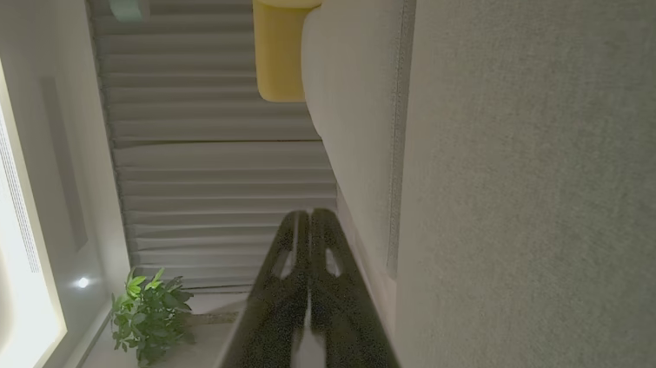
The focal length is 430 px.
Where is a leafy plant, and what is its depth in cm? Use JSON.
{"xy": [152, 312], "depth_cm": 354.4}
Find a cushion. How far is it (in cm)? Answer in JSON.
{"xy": [357, 118], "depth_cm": 76.7}
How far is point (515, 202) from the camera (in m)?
0.212
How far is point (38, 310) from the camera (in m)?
3.234
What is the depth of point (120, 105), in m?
3.822
